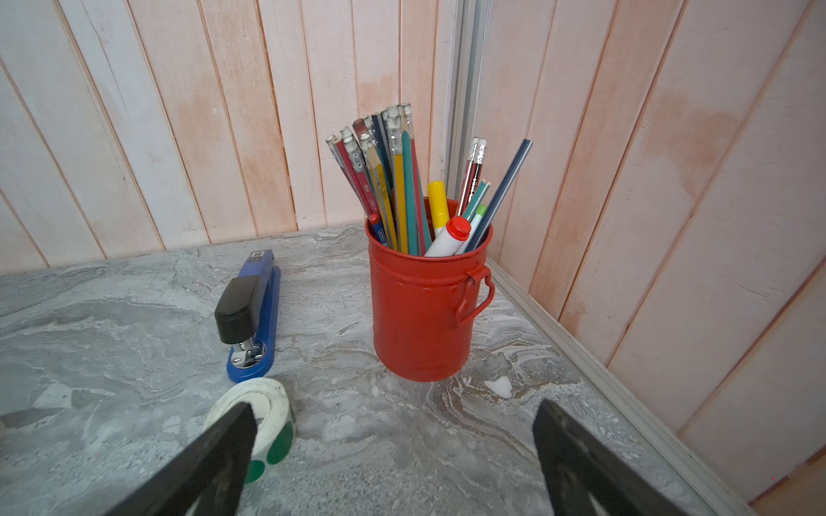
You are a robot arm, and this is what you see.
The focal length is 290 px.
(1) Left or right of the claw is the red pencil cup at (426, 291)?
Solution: Right
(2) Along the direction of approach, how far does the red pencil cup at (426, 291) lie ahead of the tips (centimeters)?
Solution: 10 cm
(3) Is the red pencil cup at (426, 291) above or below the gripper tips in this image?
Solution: Above
